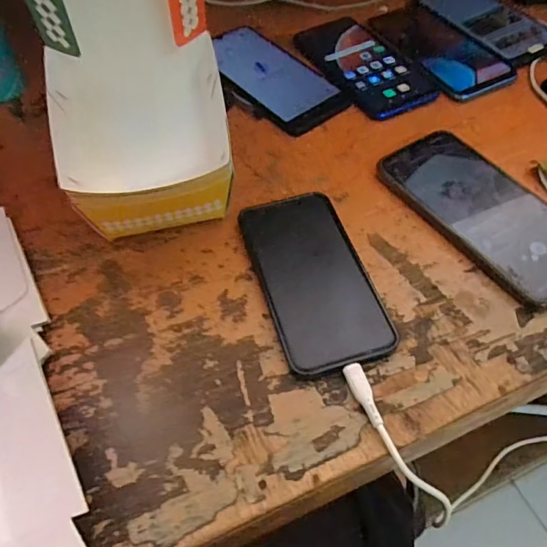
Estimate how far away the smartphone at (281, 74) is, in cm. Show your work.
Edge pixels: (213, 38), (328, 119)
Real size across the line of sight ≈ 14.2 cm
Size in the image = √((328 − 213)² + (119 − 38)²) = 141 px
Focal length ≈ 490 px
Distance from the camera = focal length × real size / size in the image = 490 × 14.2 / 141 = 49.3 cm
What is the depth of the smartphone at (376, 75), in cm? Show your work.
Edge pixels: (319, 25), (413, 109)
Real size across the line of sight ≈ 12.8 cm
Size in the image = √((413 − 319)² + (109 − 25)²) = 126 px
Distance from the camera = focal length × real size / size in the image = 490 × 12.8 / 126 = 49.8 cm
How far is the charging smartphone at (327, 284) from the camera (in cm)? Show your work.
Edge pixels: (286, 198), (348, 365)
Real size across the line of sight ≈ 12.3 cm
Size in the image = √((348 − 286)² + (365 − 198)²) = 178 px
Distance from the camera = focal length × real size / size in the image = 490 × 12.3 / 178 = 33.9 cm
